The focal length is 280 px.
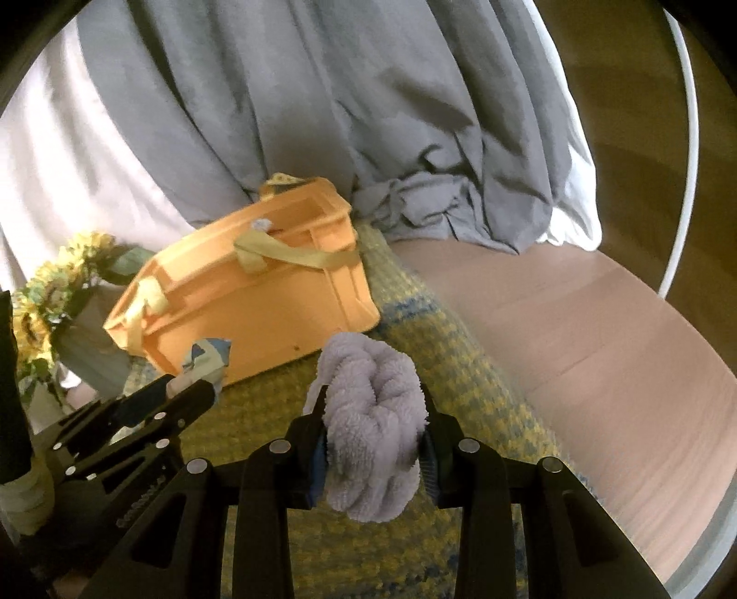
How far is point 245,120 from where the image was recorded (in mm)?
316

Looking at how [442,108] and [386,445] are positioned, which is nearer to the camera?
[386,445]

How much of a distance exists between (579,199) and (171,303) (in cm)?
55.2

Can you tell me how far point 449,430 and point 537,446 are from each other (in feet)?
0.51

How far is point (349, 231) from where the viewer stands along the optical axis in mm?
243

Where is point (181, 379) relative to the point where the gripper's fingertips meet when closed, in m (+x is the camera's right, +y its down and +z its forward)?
(-0.122, 0.003, 0.019)

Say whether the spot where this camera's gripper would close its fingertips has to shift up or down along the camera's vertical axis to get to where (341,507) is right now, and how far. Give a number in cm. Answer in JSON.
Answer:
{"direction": "down", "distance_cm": 3.3}

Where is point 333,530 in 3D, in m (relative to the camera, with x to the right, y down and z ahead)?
(-0.029, 0.158, 0.166)

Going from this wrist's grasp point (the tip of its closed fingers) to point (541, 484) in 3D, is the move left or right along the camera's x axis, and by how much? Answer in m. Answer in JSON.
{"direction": "right", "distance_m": 0.043}

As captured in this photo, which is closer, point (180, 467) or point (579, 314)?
point (180, 467)

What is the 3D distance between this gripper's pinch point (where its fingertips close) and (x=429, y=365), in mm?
148

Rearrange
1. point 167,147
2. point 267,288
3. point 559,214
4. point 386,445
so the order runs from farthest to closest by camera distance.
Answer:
point 559,214 → point 167,147 → point 267,288 → point 386,445

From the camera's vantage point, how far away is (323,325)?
1.001ft

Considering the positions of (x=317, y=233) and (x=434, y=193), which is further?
(x=434, y=193)

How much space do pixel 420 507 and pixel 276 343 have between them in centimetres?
21.8

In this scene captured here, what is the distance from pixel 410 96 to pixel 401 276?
0.27m

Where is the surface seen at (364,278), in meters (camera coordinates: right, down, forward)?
(-0.010, -0.043, 0.310)

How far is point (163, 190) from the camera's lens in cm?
37.9

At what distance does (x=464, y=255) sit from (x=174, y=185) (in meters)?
0.48

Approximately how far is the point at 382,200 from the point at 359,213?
0.05m

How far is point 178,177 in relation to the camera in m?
0.32

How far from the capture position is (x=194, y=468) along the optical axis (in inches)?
2.36

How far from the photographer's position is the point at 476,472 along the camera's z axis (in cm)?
6.2

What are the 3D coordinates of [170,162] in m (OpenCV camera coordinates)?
(-0.304, -0.232, 0.298)

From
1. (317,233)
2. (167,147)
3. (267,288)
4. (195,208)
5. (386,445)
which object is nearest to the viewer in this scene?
(386,445)

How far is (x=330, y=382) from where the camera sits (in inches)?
4.03

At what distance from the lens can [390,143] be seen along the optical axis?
1.326 ft
